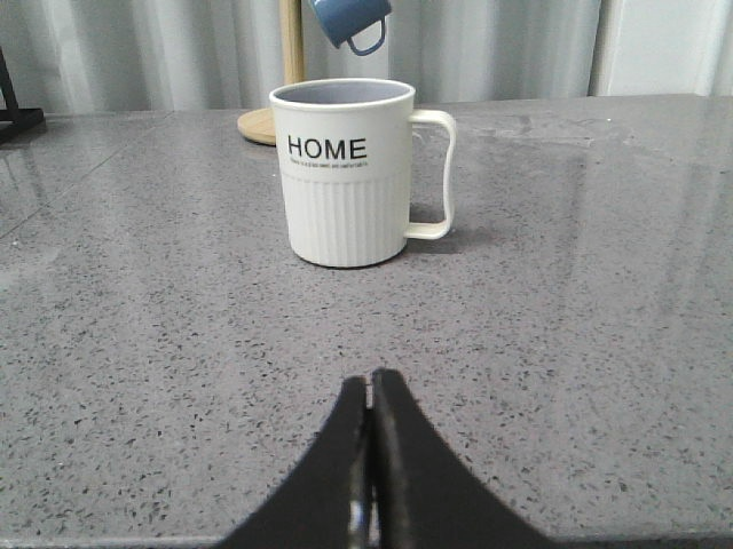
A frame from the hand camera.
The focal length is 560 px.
the surface at (622, 256) vs the surface at (608, 472) nearer:
The surface at (608, 472).
the surface at (263, 128) minus the surface at (29, 359) depth:
0.328 m.
the surface at (591, 341) vs the surface at (132, 29) nearer:
The surface at (591, 341).
the cup located at (347, 172) z distance from camera:
0.310 m.
straight-line distance the surface at (132, 29) to the cup located at (347, 172):
0.575 m.
the surface at (276, 342) depth value:
0.273 m.
the surface at (608, 472)–the surface at (276, 342) distance:
0.151 m.
